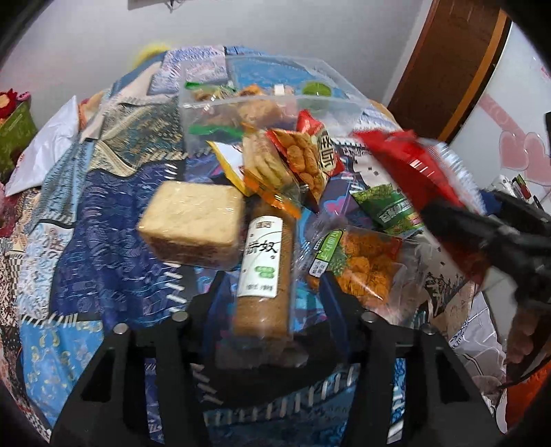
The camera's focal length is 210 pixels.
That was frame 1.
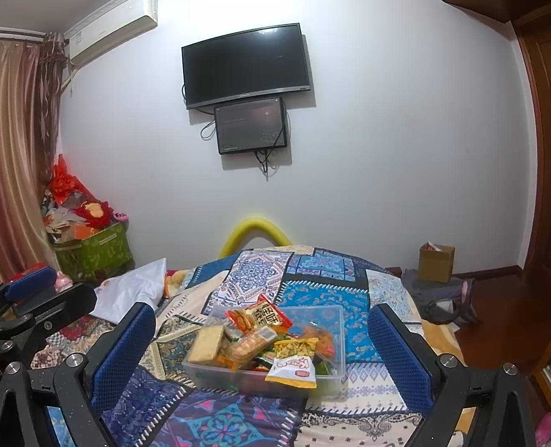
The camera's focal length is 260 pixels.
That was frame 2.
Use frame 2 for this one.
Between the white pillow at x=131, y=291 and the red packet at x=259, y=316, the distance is 76.8 centimeters.
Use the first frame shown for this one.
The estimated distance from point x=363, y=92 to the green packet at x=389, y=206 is 202.4 centimeters.
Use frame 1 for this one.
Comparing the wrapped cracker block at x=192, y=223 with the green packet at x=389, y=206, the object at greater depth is the green packet.
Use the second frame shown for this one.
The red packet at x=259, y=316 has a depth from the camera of 41.9 centimeters.
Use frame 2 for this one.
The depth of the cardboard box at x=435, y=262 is 116.1 centimeters.
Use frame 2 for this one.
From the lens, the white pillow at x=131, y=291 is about 91.9 centimeters away.
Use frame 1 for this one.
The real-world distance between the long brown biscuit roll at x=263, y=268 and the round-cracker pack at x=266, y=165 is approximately 6.7 centimeters.
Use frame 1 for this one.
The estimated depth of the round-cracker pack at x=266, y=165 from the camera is 13.7 centimeters.
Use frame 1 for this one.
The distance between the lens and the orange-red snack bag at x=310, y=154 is 17.1 centimeters.
